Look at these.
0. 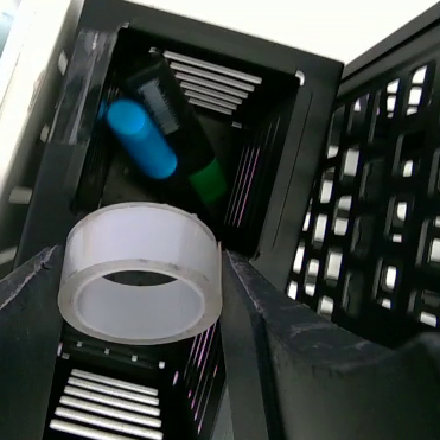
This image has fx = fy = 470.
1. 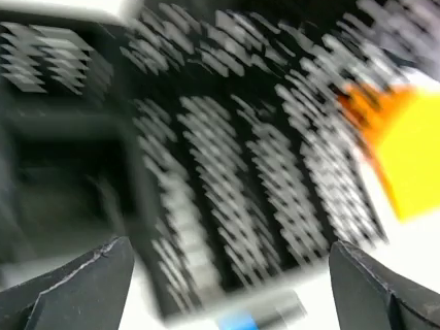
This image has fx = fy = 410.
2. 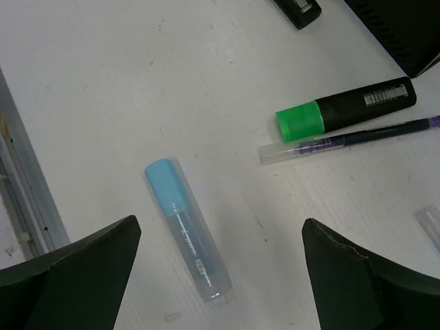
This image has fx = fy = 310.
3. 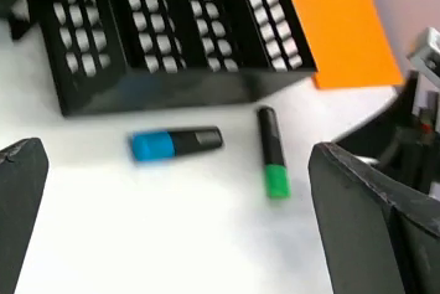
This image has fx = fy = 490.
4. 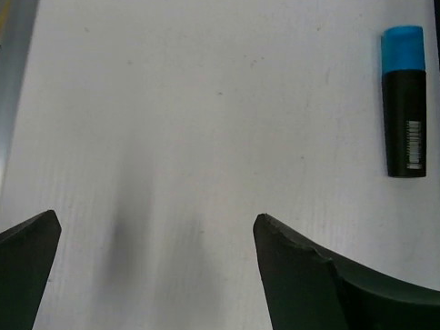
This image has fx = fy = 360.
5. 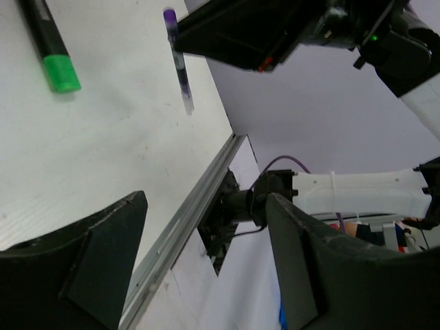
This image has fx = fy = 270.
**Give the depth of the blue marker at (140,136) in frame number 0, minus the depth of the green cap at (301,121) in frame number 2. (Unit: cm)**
-4.2 centimeters.

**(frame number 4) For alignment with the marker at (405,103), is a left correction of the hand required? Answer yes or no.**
No.

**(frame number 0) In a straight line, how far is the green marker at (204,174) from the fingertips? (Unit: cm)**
10.0 centimeters.

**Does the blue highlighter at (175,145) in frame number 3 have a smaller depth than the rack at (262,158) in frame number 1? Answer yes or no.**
Yes.

